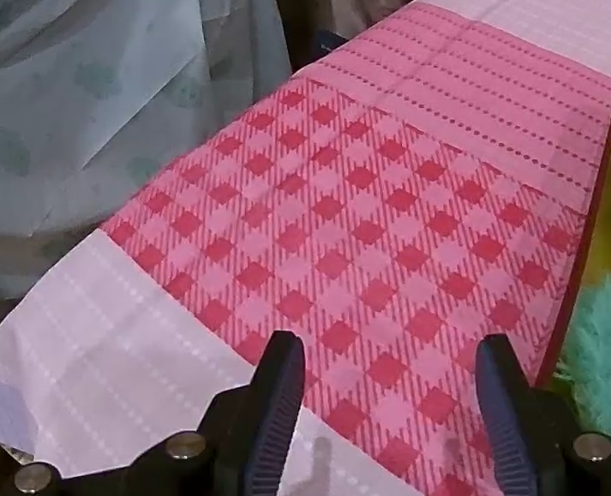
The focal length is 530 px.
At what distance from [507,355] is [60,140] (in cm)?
66.0

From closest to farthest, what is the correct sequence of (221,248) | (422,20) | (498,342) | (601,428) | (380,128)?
(498,342) < (601,428) < (221,248) < (380,128) < (422,20)

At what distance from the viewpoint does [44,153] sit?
62.0cm

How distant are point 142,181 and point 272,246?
1.639ft

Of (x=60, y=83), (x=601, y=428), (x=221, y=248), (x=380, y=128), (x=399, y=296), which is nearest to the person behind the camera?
(x=601, y=428)

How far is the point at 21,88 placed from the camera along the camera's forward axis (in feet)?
1.878

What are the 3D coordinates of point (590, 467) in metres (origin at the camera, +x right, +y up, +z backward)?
(0.043, -0.036, -0.068)

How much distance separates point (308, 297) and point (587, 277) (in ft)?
0.397

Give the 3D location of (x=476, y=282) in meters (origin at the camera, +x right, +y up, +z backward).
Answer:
(0.077, -0.016, -0.229)

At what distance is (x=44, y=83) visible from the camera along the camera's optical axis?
1.933 feet

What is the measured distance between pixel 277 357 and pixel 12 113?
621mm

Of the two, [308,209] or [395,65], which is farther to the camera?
[395,65]

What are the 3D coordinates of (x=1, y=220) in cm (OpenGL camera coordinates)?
(-39.6, 2.6, -59.9)

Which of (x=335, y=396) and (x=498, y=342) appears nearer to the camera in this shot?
(x=498, y=342)

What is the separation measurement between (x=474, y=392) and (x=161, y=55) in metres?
0.592

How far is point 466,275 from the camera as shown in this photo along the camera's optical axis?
232mm

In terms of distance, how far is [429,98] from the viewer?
306 millimetres

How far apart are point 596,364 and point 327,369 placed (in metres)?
0.106

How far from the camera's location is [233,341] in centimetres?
22.8

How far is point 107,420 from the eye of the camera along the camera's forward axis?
213 mm

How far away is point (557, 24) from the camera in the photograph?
1.133ft

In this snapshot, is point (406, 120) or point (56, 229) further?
point (56, 229)

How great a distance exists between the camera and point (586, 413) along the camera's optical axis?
15.8 cm
